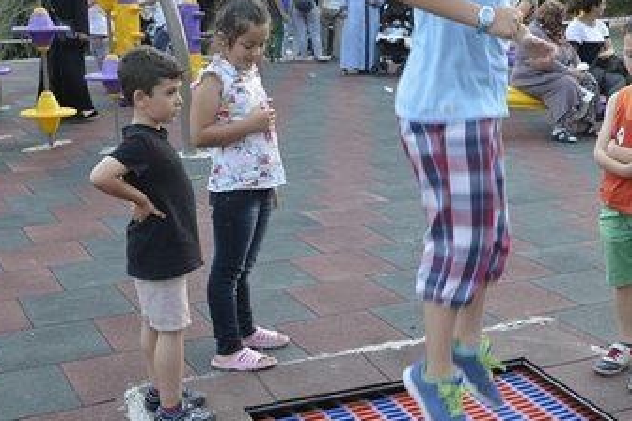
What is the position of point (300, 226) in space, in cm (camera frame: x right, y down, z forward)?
(-10, 11, 670)

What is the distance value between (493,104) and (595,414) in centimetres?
147

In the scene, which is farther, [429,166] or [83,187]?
[83,187]

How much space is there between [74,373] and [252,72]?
145 cm

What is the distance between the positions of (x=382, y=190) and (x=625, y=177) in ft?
13.4

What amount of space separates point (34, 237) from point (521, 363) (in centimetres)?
359

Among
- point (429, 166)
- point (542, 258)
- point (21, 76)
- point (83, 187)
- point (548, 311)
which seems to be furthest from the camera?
point (21, 76)

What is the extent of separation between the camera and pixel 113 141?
10.1 meters

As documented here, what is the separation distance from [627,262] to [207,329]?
1.97 m

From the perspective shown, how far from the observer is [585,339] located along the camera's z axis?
14.5ft

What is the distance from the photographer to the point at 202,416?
11.9ft

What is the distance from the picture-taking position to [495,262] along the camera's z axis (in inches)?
118

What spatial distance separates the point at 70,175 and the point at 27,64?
9014mm

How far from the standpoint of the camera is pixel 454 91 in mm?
2813

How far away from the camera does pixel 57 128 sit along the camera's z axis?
392 inches

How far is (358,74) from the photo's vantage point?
15.7m

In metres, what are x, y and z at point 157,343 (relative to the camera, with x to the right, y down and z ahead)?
(-0.57, 0.48, 3.64)

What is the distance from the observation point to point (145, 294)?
3465 millimetres

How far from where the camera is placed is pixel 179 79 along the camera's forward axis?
11.5 ft

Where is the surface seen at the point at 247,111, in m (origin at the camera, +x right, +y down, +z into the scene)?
(-0.27, -0.39, 3.96)

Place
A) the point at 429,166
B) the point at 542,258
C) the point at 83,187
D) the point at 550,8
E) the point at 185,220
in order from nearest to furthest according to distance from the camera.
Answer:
1. the point at 429,166
2. the point at 185,220
3. the point at 542,258
4. the point at 83,187
5. the point at 550,8

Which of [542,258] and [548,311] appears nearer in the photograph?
[548,311]

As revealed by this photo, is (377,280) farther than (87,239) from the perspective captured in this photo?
No
